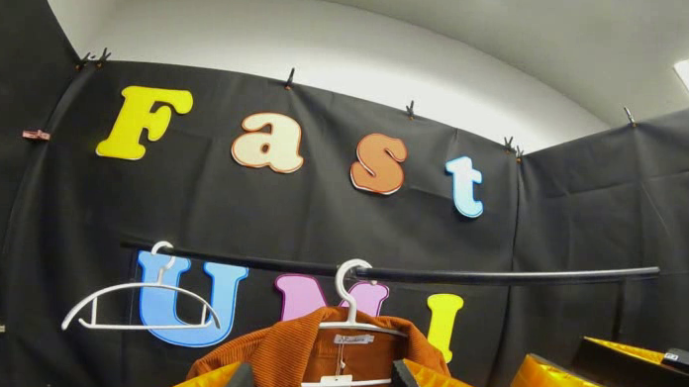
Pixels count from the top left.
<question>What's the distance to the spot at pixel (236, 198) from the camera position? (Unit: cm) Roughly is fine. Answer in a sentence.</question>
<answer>That's 87 centimeters.</answer>
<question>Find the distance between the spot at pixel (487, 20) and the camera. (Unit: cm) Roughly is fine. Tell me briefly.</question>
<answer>Approximately 181 centimeters.</answer>
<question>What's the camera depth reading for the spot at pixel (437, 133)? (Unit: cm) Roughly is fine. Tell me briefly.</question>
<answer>117 centimeters or so.</answer>
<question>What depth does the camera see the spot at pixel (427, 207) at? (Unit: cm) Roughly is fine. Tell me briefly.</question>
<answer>Roughly 105 centimeters.</answer>
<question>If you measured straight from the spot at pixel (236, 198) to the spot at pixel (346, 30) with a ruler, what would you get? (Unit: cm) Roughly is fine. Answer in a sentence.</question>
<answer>I'd say 153 centimeters.</answer>
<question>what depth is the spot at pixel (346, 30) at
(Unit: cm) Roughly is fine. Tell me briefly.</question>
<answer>About 177 centimeters from the camera.</answer>
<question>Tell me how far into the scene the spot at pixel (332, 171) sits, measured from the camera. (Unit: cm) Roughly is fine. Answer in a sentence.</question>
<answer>It's about 100 centimeters away.</answer>
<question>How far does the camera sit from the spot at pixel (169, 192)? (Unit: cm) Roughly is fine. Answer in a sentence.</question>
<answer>I'd say 81 centimeters.</answer>
